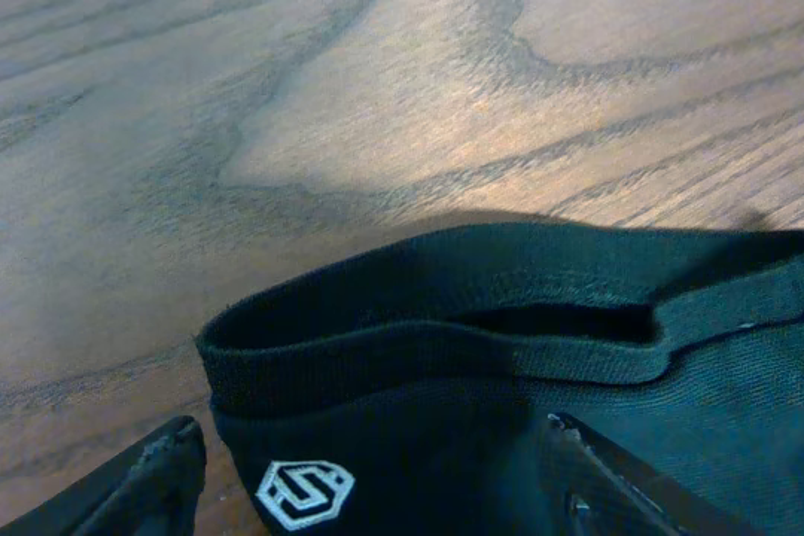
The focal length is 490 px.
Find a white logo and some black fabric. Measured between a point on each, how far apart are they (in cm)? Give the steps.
White logo: pixel (304, 489), depth ≈ 9.3 cm
Black fabric: pixel (390, 365), depth ≈ 9.7 cm
Gap across the image ≈ 2.9 cm
Depth gap = 9.7 − 9.3 = 0.4 cm
Distance = √(gap across the image² + depth gap²) = √(2.9² + 0.4²) = 2.9 cm
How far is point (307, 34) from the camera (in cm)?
13.6
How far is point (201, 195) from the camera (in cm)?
12.4
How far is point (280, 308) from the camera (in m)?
0.106
